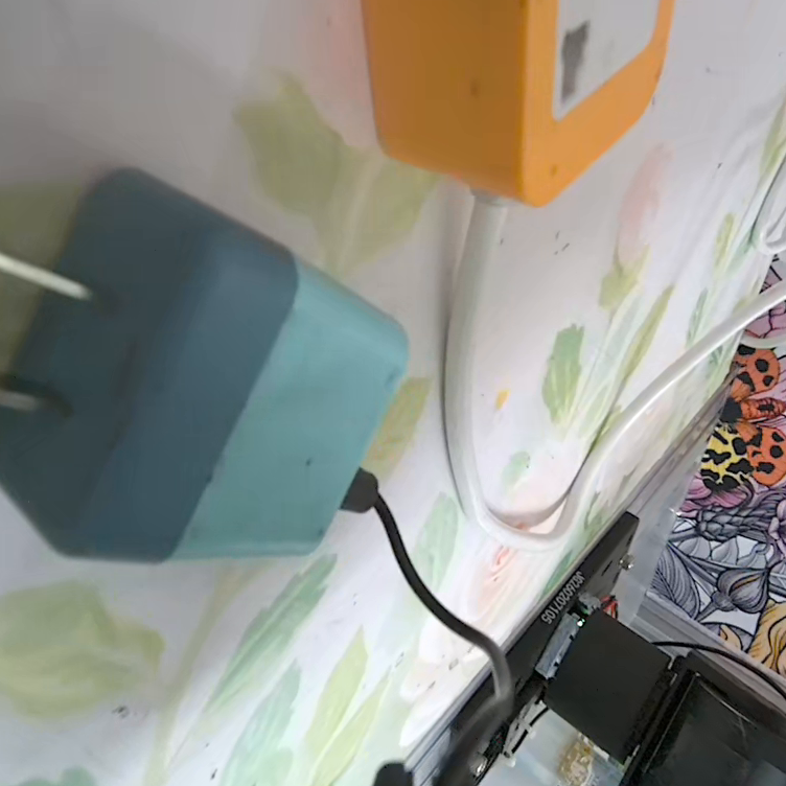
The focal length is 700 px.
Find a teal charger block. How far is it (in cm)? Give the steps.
Location: (222, 375)
Edges: (109, 558), (267, 238)
Size in pixels = sqrt((267 - 109)^2 + (558 - 238)^2) = 357 px
Actual size: about 4.2 cm
Distance from the camera = focal length * actual size / size in pixels = 700 * 4.2 / 357 = 8.2 cm
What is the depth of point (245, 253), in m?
0.08
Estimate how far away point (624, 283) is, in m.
0.26
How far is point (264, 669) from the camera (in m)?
0.17
